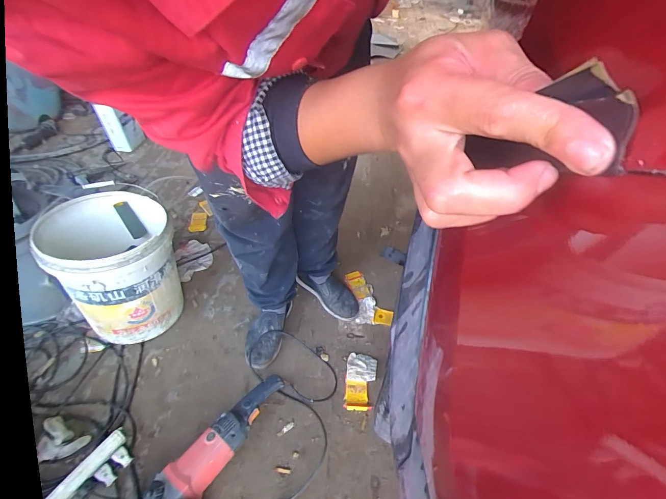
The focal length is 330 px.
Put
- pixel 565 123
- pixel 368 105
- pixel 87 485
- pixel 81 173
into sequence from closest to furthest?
pixel 565 123 → pixel 368 105 → pixel 87 485 → pixel 81 173

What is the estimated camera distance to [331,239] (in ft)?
3.290

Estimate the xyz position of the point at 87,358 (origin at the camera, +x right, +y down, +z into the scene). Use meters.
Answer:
(-0.715, 0.317, 0.968)

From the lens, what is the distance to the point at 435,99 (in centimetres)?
16.0

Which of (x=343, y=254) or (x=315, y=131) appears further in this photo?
(x=343, y=254)

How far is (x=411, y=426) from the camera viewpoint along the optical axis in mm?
359

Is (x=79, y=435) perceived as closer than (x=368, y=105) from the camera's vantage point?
No

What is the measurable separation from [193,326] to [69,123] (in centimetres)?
154.2

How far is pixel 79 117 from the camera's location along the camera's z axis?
186.2 centimetres

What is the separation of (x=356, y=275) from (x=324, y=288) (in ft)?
0.622

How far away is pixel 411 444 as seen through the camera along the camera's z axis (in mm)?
358

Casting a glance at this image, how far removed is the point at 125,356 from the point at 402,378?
3.081ft

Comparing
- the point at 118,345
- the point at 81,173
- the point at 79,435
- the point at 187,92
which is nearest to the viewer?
the point at 187,92

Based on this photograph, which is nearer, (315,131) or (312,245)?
(315,131)

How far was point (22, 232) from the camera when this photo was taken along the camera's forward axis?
31.78 inches

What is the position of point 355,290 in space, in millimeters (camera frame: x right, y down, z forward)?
(80, 149, 1197)

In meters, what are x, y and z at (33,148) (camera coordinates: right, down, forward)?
(-1.428, -0.483, 1.589)

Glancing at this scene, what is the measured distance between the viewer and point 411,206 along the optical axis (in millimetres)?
1534

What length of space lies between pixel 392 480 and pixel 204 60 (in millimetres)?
908

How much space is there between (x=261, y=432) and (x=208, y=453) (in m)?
0.166

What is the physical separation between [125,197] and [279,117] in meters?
0.824

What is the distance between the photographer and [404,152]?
7.27 inches

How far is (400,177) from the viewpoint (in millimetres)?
1713
